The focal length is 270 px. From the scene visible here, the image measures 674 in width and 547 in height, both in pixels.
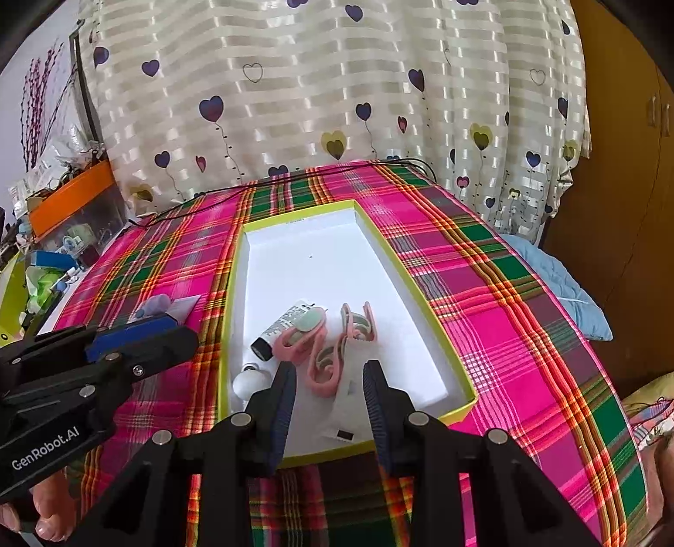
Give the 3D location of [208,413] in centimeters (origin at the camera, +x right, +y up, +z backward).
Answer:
(-9.9, -10.6, -16.8)

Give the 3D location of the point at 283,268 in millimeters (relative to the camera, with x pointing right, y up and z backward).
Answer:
(-60, 6, -294)

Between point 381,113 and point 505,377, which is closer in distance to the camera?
point 505,377

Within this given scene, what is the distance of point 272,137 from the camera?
55.8cm

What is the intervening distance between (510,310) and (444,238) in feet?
0.418

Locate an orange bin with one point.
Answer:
[67, 201]

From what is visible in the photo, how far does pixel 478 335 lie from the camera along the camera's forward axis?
0.194 metres

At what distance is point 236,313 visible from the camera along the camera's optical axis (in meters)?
0.224

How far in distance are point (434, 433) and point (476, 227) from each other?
0.320m

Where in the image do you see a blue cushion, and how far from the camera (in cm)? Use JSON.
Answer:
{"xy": [559, 292], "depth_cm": 55.2}

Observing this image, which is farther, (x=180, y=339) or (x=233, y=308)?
(x=233, y=308)

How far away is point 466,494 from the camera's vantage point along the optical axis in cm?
10.3

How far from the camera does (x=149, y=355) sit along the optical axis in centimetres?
9.4

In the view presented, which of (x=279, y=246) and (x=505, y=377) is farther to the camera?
(x=279, y=246)

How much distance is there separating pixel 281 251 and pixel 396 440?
0.277 metres

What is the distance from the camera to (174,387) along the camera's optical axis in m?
0.188

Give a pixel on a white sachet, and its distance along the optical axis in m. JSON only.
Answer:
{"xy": [345, 420], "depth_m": 0.153}

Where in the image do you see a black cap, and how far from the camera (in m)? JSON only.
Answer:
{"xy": [261, 349], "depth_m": 0.194}

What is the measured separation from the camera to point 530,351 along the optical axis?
17.2 centimetres

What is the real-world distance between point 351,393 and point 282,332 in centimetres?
6.9

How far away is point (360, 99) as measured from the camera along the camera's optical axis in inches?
20.94
